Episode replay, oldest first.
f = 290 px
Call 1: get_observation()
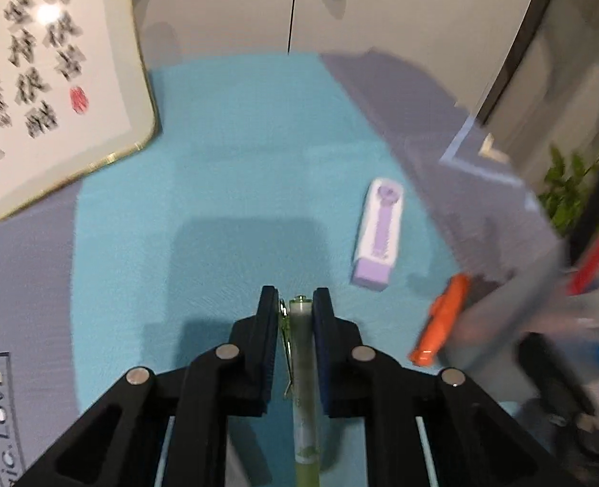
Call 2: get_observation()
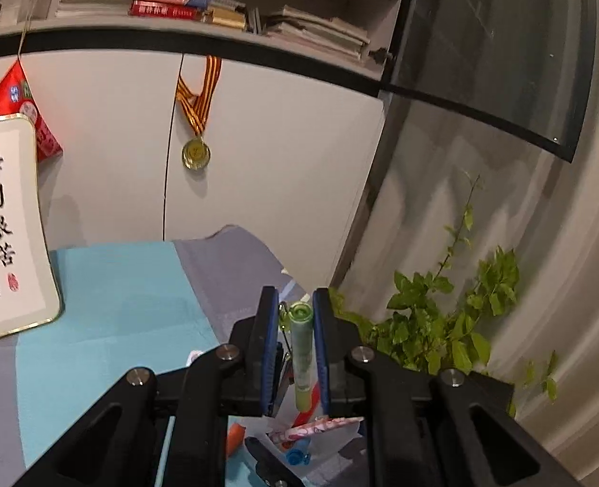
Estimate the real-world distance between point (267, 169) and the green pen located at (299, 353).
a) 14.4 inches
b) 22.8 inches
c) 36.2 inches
b
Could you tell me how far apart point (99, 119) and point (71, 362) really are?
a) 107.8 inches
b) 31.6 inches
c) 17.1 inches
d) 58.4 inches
c
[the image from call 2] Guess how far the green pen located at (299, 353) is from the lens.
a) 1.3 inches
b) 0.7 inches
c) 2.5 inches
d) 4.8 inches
d
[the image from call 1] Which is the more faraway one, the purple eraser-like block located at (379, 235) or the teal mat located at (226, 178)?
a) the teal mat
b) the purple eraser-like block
a
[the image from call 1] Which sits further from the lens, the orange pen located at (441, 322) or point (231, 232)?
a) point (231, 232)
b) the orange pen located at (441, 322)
a
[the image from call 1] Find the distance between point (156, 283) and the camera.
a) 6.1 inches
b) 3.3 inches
a
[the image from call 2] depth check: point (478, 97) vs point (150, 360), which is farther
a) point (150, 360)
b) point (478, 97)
b
